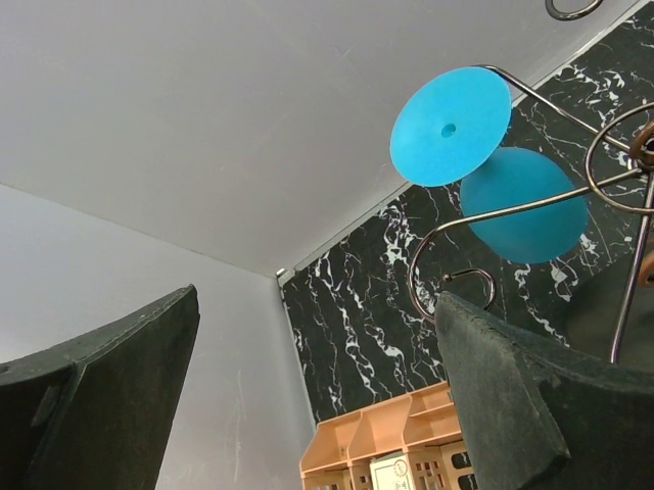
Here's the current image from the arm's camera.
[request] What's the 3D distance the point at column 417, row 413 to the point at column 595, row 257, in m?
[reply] 0.278 meters
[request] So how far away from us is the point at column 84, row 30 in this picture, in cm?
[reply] 42.4 centimeters
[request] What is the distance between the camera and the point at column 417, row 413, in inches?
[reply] 19.1 inches
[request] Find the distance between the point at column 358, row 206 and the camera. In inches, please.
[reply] 28.6 inches
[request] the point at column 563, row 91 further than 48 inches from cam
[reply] no
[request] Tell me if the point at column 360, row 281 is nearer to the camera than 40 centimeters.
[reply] no
